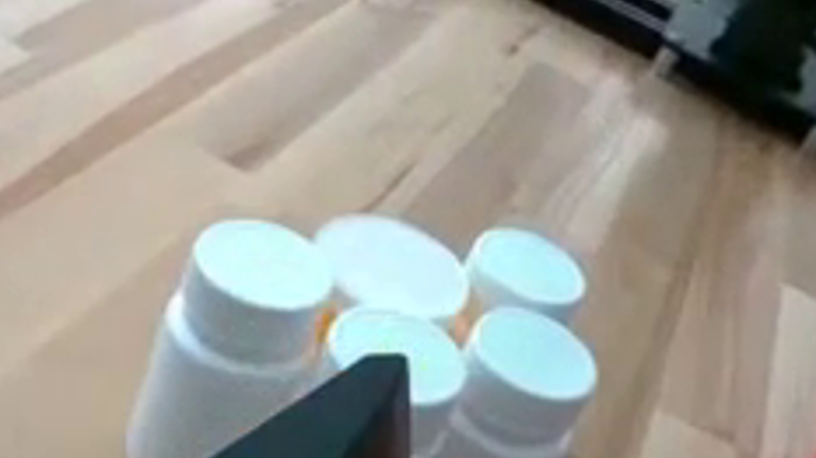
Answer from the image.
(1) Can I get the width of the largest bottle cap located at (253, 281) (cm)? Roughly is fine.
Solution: Just about 3cm.
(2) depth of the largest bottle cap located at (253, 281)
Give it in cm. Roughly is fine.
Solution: Roughly 28cm from the viewpoint.
